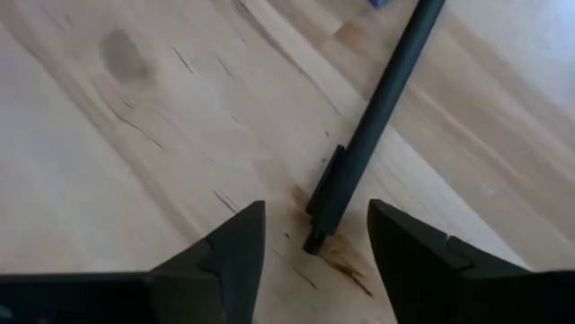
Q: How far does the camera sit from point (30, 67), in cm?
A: I'd say 13.5 centimetres.
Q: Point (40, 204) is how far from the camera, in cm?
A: Its depth is about 12.6 centimetres.
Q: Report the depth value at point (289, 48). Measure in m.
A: Maybe 0.126 metres.
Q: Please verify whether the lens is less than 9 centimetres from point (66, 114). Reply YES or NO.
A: NO.
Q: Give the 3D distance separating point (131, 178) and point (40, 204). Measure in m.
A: Looks like 0.043 metres.
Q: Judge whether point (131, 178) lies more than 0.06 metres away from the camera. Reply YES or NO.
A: YES.
